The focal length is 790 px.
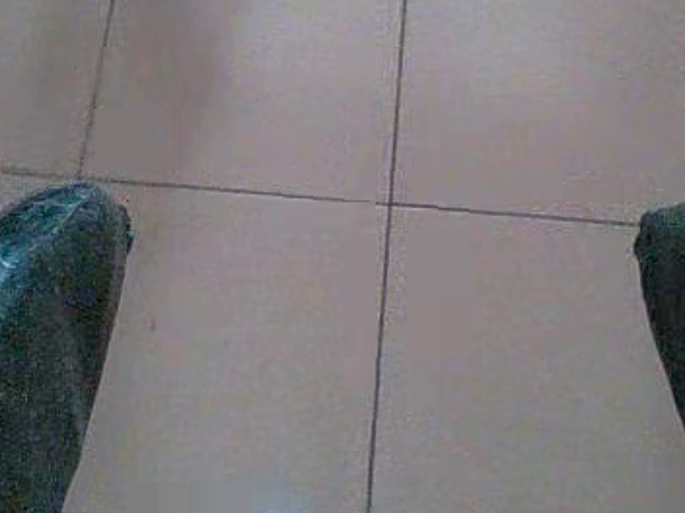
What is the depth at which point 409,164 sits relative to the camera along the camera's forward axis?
0.761m

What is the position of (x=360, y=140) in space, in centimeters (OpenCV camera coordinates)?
(1.8, -11.4, 76.7)

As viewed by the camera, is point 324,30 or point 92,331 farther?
point 324,30

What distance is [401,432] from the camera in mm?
702

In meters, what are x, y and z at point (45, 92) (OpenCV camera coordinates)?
(-0.297, -0.165, 0.780)

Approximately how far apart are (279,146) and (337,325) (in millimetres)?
183

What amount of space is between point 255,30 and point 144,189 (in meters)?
0.199

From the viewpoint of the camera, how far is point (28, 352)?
72 mm

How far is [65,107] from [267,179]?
0.712 feet

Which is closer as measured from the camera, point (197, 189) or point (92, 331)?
point (92, 331)

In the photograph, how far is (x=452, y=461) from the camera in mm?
696

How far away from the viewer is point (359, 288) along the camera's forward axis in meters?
0.733

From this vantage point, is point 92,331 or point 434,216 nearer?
point 92,331

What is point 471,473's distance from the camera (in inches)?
27.33

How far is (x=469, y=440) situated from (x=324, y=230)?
0.229 m

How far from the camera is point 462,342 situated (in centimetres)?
72.1

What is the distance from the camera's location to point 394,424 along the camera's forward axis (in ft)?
2.308

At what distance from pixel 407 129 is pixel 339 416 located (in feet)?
0.921

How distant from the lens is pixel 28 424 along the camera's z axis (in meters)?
0.071

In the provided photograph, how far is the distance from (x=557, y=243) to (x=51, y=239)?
0.706 metres

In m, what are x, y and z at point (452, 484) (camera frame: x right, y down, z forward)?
(0.094, 0.194, 0.692)
